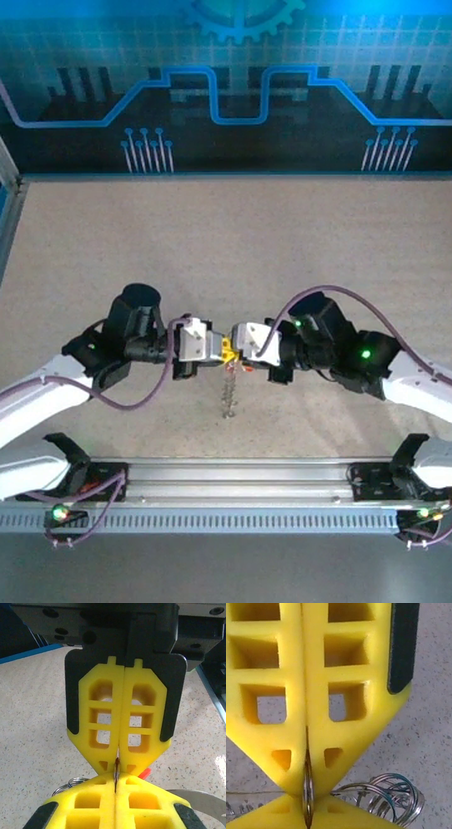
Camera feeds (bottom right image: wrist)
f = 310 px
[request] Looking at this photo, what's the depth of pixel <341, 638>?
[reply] Around 0.072 m
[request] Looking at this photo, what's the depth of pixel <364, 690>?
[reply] Around 0.079 m
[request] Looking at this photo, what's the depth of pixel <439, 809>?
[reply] Around 0.307 m
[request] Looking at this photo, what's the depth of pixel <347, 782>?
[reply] Around 0.283 m
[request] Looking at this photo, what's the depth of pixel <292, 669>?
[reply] Around 0.070 m
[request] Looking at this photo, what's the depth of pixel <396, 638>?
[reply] Around 0.072 m
